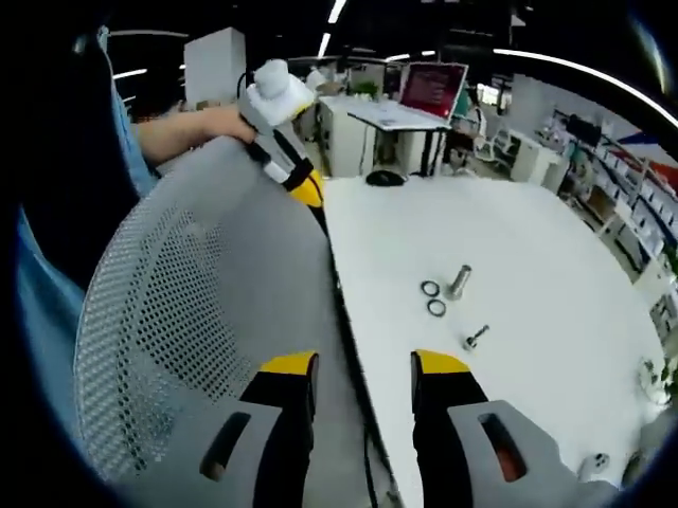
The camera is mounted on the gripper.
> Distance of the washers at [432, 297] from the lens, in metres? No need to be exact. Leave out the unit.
0.36
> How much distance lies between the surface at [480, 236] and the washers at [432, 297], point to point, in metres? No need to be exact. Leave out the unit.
0.25
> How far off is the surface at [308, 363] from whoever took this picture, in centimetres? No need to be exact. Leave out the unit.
9
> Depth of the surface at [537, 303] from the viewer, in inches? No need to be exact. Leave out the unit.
14
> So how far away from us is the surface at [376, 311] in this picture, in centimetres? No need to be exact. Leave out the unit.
33
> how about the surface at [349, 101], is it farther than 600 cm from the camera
No.
